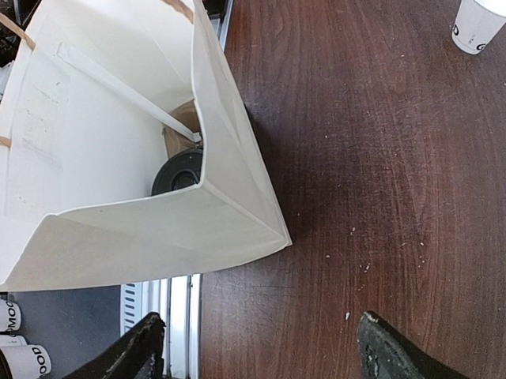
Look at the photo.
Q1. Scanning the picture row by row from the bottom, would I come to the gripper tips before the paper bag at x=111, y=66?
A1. yes

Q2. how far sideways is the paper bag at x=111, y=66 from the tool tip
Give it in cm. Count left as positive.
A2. 13.5

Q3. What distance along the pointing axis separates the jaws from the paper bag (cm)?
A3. 16.9

